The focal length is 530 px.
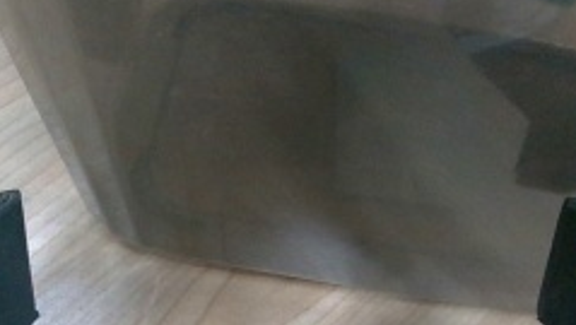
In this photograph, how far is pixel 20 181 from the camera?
154 millimetres

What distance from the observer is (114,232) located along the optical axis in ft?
0.477

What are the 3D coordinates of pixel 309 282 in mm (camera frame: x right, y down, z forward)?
(6, 35, 151)

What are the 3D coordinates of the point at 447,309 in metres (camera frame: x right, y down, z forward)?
(0.045, 0.042, 0.153)

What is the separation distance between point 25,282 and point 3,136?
0.099m

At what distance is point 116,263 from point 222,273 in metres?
0.030

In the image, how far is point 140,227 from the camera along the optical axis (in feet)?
0.456

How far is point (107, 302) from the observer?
0.441 ft

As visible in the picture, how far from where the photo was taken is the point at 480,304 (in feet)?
0.501

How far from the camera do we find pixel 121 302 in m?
0.135

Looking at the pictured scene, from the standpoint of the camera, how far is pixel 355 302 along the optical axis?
5.92 inches

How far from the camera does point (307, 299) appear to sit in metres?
0.149

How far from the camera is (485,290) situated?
5.87 inches

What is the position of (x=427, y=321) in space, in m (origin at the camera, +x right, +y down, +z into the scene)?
(0.039, 0.045, 0.150)
